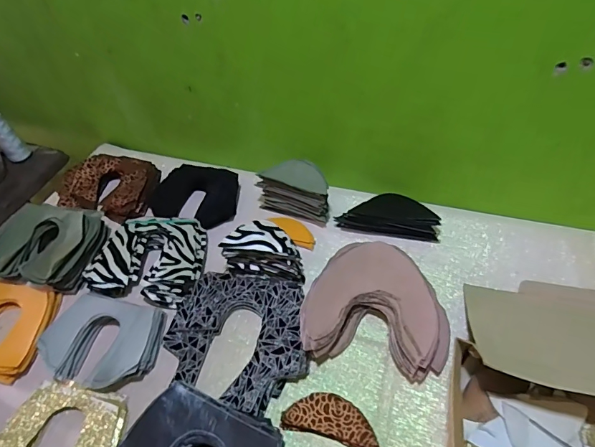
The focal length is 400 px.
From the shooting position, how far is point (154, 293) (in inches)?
23.75

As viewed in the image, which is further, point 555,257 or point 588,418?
point 555,257

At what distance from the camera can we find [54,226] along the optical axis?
2.208ft

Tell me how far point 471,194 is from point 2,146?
91.2 centimetres

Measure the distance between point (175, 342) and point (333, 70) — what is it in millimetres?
451

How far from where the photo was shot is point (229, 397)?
0.523m

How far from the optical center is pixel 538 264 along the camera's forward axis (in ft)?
1.997

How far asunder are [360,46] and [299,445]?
0.520m

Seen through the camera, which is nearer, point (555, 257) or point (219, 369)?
point (219, 369)

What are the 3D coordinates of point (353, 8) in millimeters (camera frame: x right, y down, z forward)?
(72, -279, 524)

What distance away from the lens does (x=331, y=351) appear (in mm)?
542

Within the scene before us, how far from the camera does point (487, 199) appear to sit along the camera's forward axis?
0.664 meters

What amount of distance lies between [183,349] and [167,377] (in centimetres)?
3.9

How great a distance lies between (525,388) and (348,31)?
1.651ft

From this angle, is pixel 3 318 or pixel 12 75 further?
pixel 12 75

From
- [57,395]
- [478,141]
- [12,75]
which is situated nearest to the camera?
[57,395]

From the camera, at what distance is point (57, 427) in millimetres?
515

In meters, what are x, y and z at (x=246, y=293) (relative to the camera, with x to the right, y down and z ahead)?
(-0.075, 0.102, 0.591)

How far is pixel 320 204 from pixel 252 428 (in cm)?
34.0

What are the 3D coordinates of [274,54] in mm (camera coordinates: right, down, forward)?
(-35, -253, 605)

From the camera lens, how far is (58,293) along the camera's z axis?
2.074ft

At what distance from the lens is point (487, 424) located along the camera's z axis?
0.473 metres

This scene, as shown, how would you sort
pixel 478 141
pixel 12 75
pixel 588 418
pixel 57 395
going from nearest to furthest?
pixel 588 418, pixel 57 395, pixel 478 141, pixel 12 75
